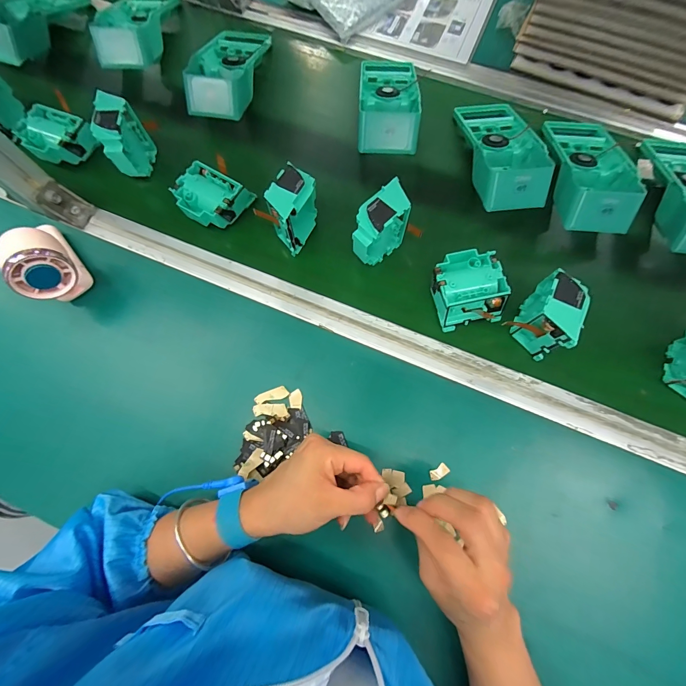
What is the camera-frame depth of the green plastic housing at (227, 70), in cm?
49.7
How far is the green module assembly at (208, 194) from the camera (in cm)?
43.3
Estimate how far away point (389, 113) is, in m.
0.446
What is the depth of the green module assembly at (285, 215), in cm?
40.7
